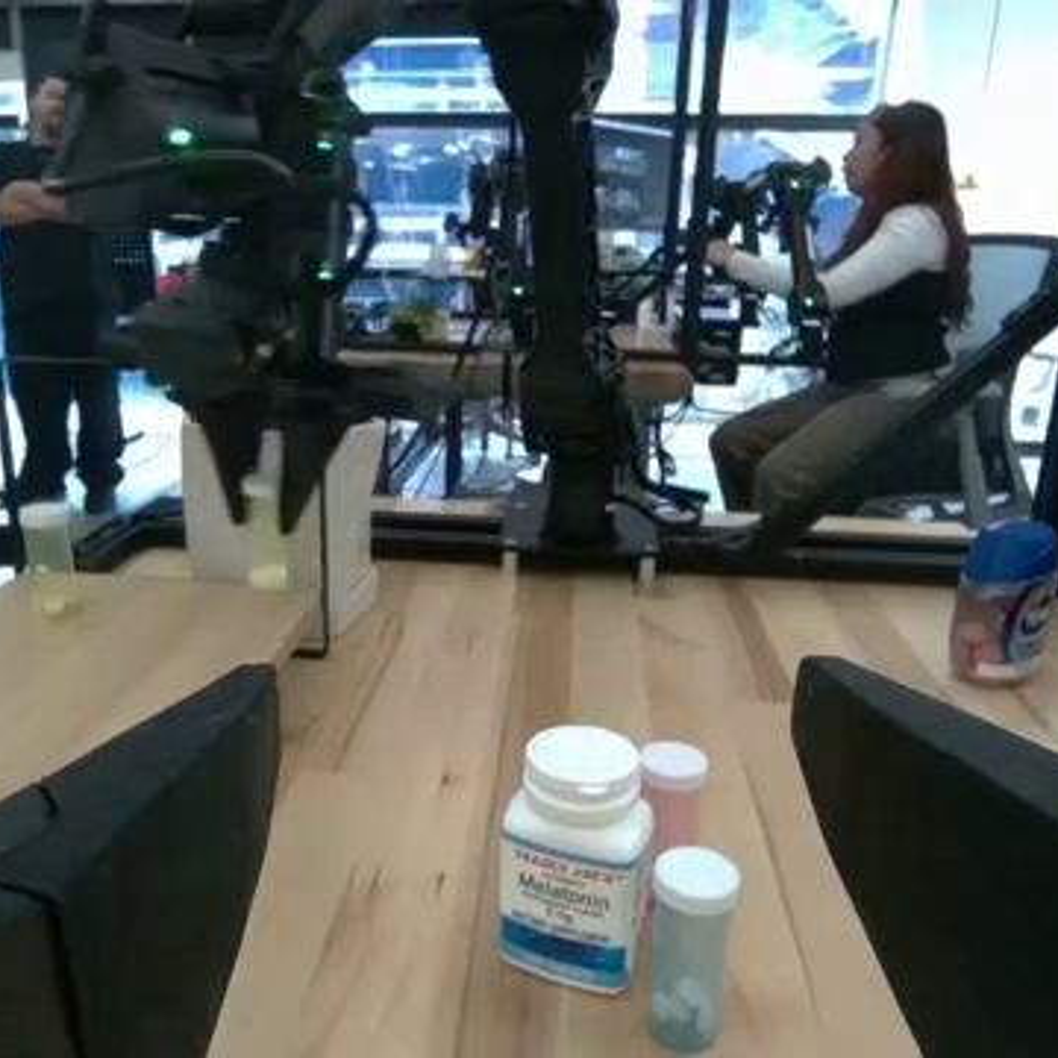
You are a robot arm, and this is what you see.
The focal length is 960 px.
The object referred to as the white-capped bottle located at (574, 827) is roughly 9.0 cm long.
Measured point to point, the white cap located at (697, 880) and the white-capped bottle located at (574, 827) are 4.2 cm apart.
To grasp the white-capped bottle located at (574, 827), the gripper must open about 4.9 cm.
